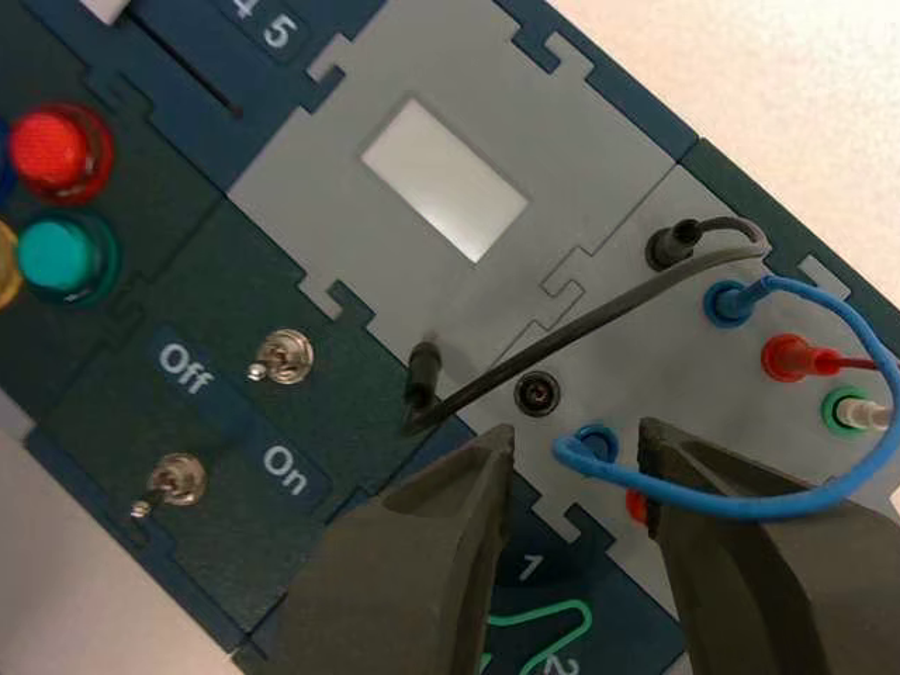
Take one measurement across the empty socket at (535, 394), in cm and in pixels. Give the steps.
True size ≈ 1.3 cm
Edges: (515, 394), (560, 394)
Size in the image = 560 − 515 = 45 px
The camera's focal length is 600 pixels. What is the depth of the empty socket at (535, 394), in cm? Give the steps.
Distance = focal length × true size / size in the image = 600 × 1.3 / 45 = 17.3 cm
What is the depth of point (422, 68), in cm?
18.2
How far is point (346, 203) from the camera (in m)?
0.185
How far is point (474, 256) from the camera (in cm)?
18.1
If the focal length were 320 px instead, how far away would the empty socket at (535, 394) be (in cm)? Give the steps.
Distance = focal length × true size / size in the image = 320 × 1.3 / 45 = 9.2 cm
